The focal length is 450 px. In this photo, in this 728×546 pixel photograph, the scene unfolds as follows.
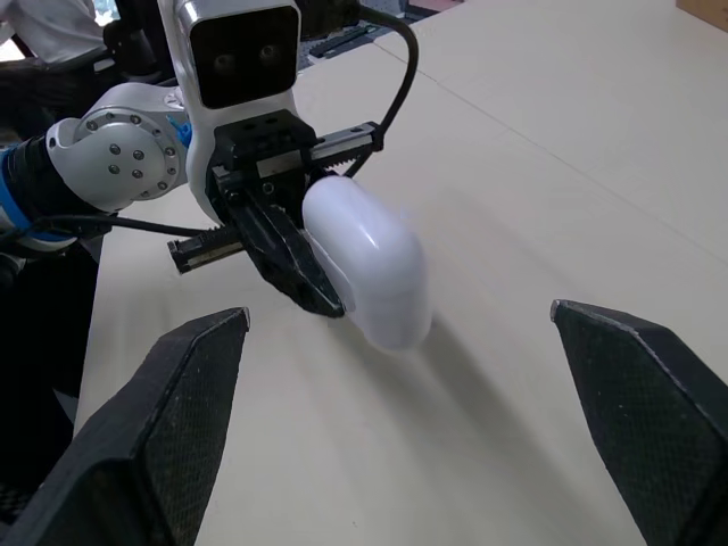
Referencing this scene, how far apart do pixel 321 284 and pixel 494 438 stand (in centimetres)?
16.0

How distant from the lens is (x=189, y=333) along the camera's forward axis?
0.260 ft

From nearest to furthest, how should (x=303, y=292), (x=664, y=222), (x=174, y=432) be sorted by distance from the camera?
(x=174, y=432), (x=303, y=292), (x=664, y=222)

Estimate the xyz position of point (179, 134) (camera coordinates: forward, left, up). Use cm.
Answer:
(25.4, 10.9, 8.2)

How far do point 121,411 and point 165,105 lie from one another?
241 millimetres

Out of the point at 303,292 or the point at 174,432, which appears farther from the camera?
the point at 303,292

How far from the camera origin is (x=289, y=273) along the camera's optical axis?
15.0 centimetres

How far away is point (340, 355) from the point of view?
30.7 centimetres

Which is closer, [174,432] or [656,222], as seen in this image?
[174,432]

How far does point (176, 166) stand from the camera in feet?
0.865

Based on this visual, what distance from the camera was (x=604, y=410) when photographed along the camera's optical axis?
8.3 centimetres

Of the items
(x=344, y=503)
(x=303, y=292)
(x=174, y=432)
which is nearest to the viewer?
(x=174, y=432)

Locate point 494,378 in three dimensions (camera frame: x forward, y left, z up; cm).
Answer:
(26.6, -7.7, -6.2)

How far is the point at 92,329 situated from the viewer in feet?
1.350

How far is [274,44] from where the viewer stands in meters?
0.172

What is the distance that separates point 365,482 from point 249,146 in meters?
0.186

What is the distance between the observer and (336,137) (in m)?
0.210

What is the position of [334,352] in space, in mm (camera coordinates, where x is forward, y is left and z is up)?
(310, 22, -53)

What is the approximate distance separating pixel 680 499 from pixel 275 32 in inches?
7.24

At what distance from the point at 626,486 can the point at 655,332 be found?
0.028m

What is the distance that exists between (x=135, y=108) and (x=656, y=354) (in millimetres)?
269

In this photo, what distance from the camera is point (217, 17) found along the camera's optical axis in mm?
154
